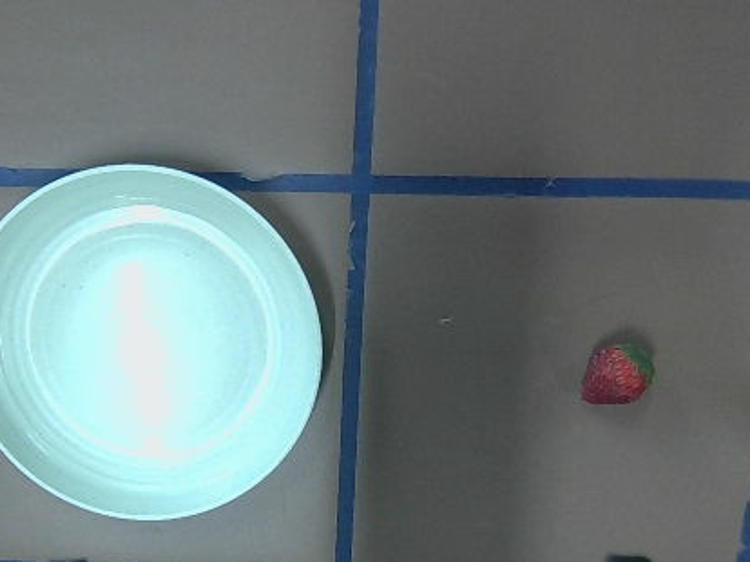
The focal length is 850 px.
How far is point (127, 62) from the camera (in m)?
0.44
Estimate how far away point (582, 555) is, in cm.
50.5
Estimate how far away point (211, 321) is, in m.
0.47
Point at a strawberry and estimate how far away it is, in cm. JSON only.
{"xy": [620, 372], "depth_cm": 44.4}
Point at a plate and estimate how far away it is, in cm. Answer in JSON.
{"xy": [142, 323], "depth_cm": 47.1}
